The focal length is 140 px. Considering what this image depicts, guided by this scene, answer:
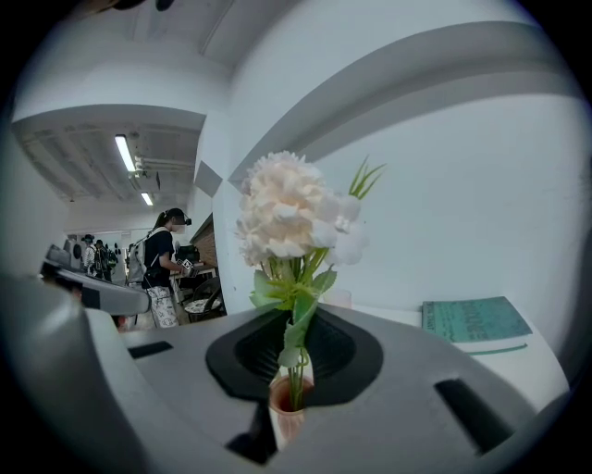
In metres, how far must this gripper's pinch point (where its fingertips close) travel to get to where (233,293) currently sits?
0.925

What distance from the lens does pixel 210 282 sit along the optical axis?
1491mm

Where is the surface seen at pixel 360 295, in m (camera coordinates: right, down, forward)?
(0.224, 0.218, 0.444)

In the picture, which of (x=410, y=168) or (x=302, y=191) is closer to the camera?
(x=302, y=191)

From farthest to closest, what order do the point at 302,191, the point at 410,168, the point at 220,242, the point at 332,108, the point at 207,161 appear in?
the point at 220,242
the point at 207,161
the point at 332,108
the point at 410,168
the point at 302,191

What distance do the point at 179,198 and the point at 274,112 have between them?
19.860ft

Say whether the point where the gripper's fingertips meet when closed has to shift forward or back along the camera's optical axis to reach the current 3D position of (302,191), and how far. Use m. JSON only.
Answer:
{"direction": "back", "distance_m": 0.023}

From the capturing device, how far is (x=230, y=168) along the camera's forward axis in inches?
32.08

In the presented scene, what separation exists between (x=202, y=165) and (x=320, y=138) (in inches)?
31.95

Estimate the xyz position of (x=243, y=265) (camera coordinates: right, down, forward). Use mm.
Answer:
(-353, 209, 885)

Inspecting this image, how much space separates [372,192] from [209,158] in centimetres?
100.2

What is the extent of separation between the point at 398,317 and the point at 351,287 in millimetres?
185

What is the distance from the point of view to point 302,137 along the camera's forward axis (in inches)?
22.68

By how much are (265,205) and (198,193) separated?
9.810 feet

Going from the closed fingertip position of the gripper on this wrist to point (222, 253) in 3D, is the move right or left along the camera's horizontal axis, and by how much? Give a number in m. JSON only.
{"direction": "left", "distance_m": 0.539}

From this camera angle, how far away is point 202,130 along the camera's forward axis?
3.031 ft

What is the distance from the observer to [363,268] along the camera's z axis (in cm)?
43.5

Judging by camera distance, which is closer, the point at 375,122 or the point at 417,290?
the point at 417,290

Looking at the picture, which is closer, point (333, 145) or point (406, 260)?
point (406, 260)

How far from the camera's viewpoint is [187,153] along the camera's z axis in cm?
243.2

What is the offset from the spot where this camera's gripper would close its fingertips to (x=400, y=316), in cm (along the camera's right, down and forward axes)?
(30.5, 18.2, 20.3)

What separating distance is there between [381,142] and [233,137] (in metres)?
0.899

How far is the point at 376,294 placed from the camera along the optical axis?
15.94 inches

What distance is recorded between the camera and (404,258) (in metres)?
0.343

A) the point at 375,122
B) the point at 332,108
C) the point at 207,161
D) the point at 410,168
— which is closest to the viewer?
the point at 410,168

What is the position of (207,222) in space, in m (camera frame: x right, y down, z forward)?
(-1.335, -0.169, 1.886)

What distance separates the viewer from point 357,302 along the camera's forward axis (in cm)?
44.9
